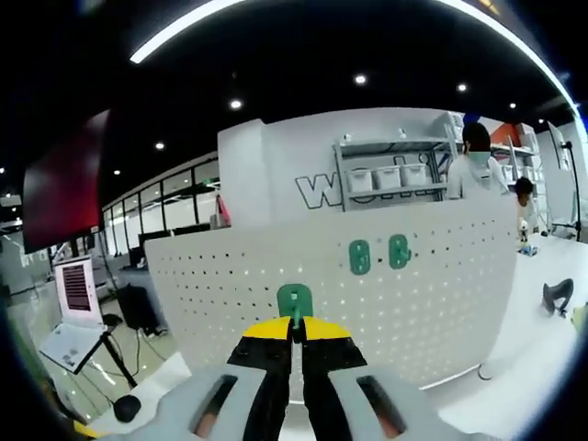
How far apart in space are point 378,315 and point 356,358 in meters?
0.21

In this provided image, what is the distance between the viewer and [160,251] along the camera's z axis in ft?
0.97

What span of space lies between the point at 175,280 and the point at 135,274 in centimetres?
233.5

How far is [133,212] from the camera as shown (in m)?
3.96

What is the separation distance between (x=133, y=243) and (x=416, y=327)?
5748 millimetres

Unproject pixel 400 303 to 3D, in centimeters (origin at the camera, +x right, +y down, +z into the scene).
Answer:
(14.1, 10.5, 22.5)

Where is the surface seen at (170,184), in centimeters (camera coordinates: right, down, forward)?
(-288.0, -97.8, 366.6)

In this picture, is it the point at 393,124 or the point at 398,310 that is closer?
the point at 398,310

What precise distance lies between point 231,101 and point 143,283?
2.47m

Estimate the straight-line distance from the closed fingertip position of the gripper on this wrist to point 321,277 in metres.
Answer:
0.12

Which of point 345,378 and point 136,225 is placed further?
point 136,225

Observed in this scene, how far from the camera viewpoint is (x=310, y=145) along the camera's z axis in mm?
2580

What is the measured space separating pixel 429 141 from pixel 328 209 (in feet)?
5.44

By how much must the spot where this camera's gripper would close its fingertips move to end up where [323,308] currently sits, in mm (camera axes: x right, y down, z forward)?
(25, 54, 118)

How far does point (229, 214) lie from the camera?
2589mm

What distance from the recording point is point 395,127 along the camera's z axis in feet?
7.64

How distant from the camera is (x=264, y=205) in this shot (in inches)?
98.50

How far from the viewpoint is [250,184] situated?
2.51 metres

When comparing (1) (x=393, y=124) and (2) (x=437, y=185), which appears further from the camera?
(1) (x=393, y=124)

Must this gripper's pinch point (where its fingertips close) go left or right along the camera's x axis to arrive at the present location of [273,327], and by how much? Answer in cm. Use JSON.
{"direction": "left", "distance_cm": 2.4}

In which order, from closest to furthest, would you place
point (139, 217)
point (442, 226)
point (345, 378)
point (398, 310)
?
point (345, 378), point (442, 226), point (398, 310), point (139, 217)

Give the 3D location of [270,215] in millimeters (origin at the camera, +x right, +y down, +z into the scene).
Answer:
(-346, -153, 2521)

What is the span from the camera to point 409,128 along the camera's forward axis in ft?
7.50

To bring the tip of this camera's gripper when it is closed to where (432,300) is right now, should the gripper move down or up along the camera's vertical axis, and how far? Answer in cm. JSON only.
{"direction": "down", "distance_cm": 5.0}

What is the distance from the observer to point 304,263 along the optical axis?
244 mm

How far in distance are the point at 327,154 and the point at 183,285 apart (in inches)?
102.10

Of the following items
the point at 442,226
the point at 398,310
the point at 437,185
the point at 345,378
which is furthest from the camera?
the point at 437,185
